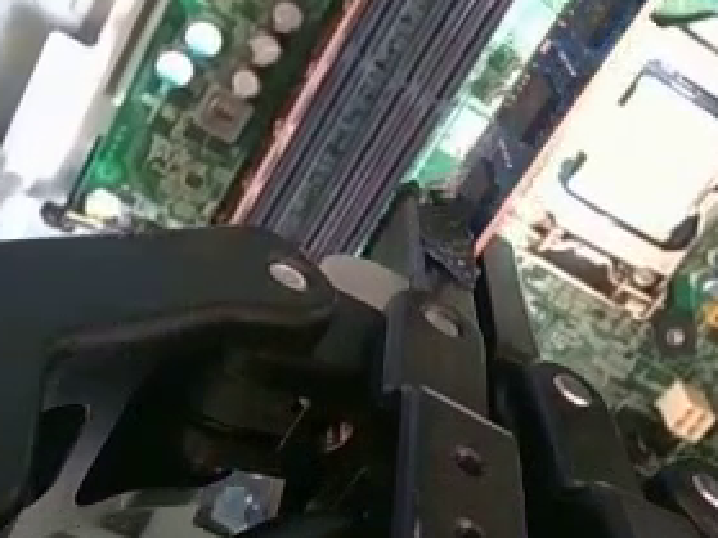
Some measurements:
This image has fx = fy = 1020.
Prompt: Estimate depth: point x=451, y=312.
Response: 127 millimetres.

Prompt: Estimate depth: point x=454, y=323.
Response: 126 millimetres.

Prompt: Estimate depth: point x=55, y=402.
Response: 88 millimetres.

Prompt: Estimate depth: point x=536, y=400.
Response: 122 millimetres.

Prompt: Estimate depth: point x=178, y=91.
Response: 247 millimetres.

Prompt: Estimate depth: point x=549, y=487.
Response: 106 millimetres.

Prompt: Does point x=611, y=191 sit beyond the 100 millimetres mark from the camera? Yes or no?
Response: Yes

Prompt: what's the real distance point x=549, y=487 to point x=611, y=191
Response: 156 millimetres or so.

